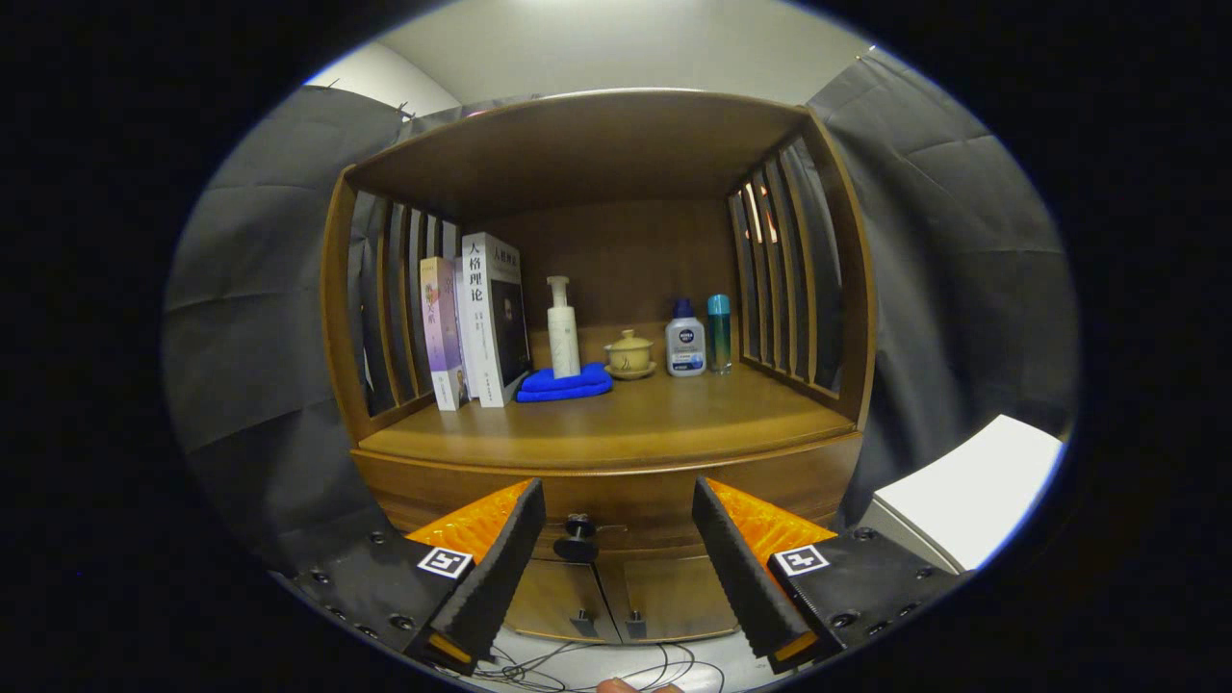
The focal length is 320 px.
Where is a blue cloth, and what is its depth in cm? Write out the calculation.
Location: (541, 381)
Edge pixels: (523, 383), (606, 373)
Size in the image = sqrt((606 - 523)^2 + (383 - 373)^2) = 84 px
Real size ≈ 12.1 cm
Distance from the camera = focal length * real size / size in the image = 320 * 12.1 / 84 = 46.1 cm
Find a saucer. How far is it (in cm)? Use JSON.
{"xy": [622, 373], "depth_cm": 50.7}
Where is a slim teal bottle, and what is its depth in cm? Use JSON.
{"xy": [716, 306], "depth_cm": 49.1}
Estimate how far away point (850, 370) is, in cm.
25.8
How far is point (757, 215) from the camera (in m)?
0.432
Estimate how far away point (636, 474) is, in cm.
24.3
